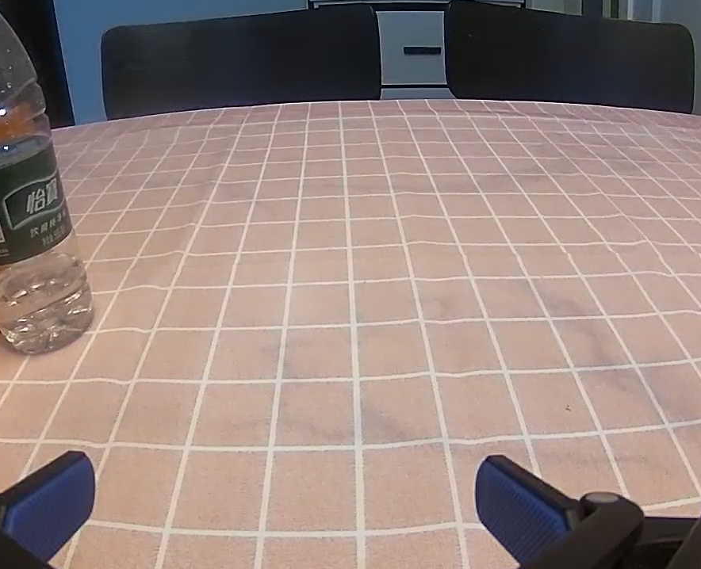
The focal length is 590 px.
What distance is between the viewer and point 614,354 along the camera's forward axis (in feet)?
1.004

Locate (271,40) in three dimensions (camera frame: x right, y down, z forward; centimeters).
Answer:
(-10.6, -34.9, 79.1)

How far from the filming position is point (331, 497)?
231mm

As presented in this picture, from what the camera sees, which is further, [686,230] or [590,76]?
[590,76]

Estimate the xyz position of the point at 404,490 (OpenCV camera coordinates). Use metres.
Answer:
(0.023, 0.084, 0.233)

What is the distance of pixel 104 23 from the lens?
1842mm

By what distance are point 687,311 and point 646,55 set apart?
24.62 inches

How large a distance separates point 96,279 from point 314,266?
0.501 feet

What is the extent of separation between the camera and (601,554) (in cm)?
7.1

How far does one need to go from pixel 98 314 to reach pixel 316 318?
13.8cm

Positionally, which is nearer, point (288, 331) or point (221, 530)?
point (221, 530)

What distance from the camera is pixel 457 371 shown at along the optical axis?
298 mm

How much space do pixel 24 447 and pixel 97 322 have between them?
0.356 feet

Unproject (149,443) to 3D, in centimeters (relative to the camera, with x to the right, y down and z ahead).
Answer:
(-9.2, 7.3, 25.6)

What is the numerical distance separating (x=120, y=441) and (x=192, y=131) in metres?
0.507

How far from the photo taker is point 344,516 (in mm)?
223

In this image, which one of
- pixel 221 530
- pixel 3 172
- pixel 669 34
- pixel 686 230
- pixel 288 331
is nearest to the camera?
pixel 221 530

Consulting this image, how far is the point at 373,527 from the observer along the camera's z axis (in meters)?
0.218

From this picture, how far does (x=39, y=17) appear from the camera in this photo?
305.4 centimetres

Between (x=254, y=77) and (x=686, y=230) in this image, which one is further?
(x=254, y=77)

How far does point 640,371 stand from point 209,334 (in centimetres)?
24.2

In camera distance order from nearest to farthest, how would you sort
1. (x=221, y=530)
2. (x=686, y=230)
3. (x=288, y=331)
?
(x=221, y=530)
(x=288, y=331)
(x=686, y=230)

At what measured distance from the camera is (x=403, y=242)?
42.0 centimetres
